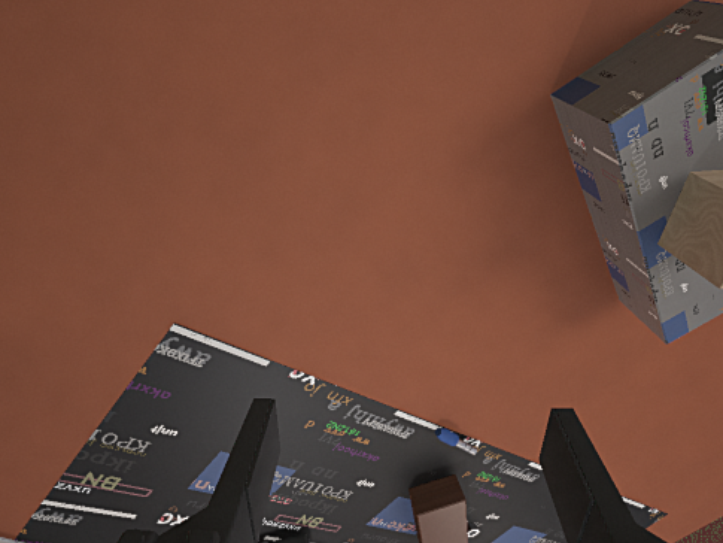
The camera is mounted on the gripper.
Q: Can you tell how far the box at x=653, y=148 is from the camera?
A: The depth of the box at x=653, y=148 is 21.0 centimetres.
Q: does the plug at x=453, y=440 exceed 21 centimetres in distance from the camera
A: Yep
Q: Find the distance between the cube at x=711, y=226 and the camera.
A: In this image, the depth of the cube at x=711, y=226 is roughly 21.3 centimetres.
